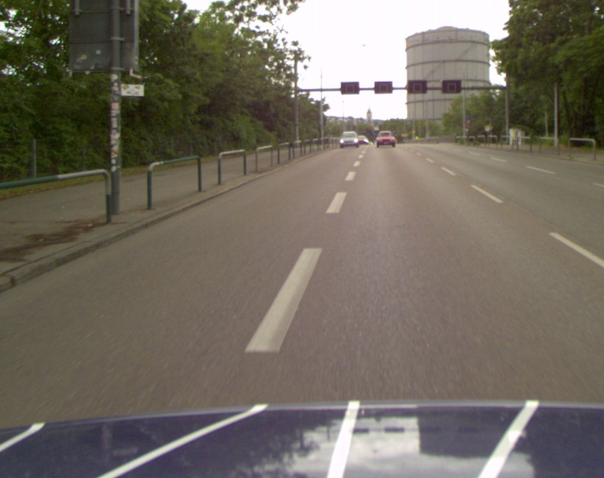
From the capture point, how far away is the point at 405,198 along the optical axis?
40.5 feet

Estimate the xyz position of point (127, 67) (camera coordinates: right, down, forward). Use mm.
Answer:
(-3119, -3085, 9472)

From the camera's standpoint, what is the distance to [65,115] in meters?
16.4

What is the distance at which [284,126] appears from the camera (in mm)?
47905

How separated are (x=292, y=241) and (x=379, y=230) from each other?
5.32 feet

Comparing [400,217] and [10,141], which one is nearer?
[400,217]

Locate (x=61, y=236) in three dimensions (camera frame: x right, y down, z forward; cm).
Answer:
(-375, -10, 894)

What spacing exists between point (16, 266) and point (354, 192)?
26.2 ft

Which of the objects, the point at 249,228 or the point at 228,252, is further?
the point at 249,228

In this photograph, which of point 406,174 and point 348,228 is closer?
point 348,228

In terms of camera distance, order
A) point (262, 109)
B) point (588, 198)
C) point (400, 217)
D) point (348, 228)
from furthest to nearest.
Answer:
point (262, 109)
point (588, 198)
point (400, 217)
point (348, 228)

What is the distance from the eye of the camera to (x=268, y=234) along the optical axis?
28.5ft

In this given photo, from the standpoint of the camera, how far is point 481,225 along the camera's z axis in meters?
8.79

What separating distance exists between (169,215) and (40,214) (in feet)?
8.36

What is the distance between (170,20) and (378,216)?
15073mm

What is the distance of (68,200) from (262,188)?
5.01m

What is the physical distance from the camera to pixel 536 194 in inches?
476

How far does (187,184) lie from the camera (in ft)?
53.0

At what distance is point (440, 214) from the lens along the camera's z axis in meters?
9.90

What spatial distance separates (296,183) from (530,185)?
6.97 m

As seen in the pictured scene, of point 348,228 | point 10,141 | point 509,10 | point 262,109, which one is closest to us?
point 348,228

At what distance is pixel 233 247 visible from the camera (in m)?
7.97

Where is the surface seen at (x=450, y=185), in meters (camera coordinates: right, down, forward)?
(4.19, -1.46, 14.37)
